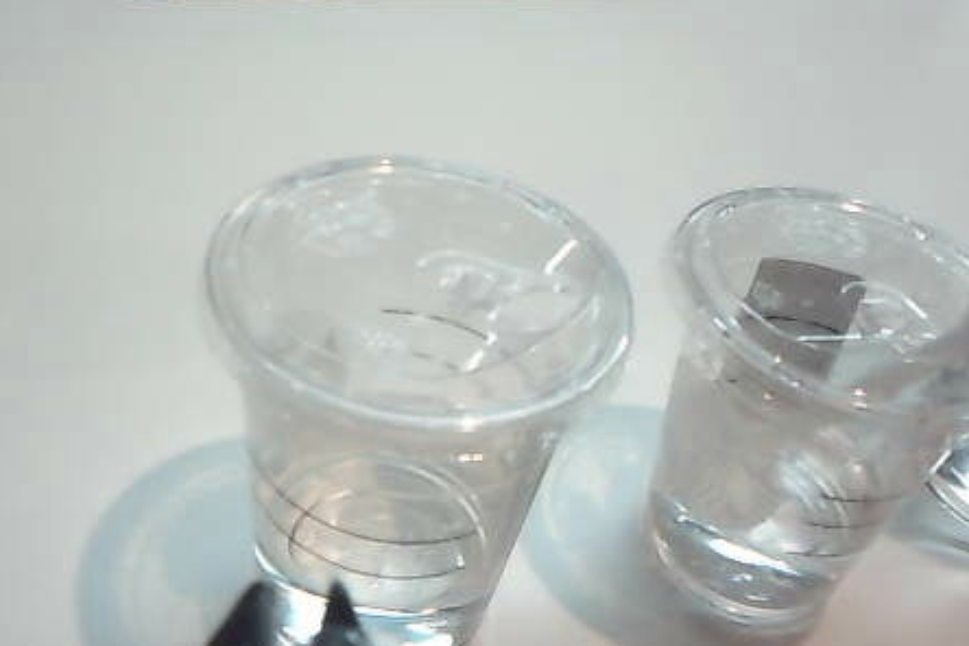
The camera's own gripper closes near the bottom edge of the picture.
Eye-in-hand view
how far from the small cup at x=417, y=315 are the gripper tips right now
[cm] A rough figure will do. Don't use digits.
Twelve centimetres

